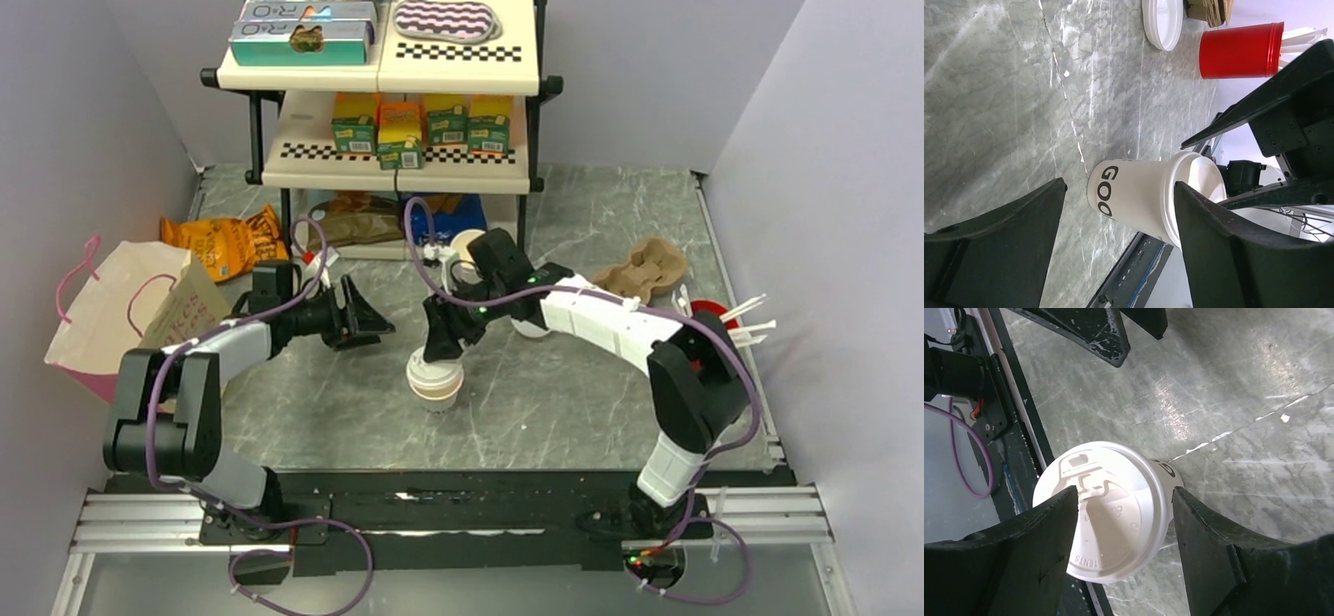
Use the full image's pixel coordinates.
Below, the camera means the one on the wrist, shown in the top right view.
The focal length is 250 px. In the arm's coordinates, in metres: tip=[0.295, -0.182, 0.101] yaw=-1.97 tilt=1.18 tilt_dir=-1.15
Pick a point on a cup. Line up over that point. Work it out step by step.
Cup: at (1136, 199)
Where the gripper would land: (1021, 168)
Error right in the picture ≈ 0.071 m
Error up in the picture ≈ -0.033 m
Picture right, in the arm's axes = (cos(yaw), sin(yaw)) = (cos(-1.97), sin(-1.97)) = (-0.389, -0.921)
Picture up, in the arm's axes = (-sin(yaw), cos(yaw)) = (0.921, -0.389)
Move = error right × picture right + error up × picture up = 0.071 × (-0.389, -0.921) + (-0.033) × (0.921, -0.389) = (-0.058, -0.053) m
Target = tip + move = (0.295, -0.182) + (-0.058, -0.053) = (0.237, -0.235) m
Distance to move = √((-0.058)² + (-0.053)²) = 0.079 m
Lined up to begin with (within 0.02 m)? 0.079 ≥ 0.02, so no
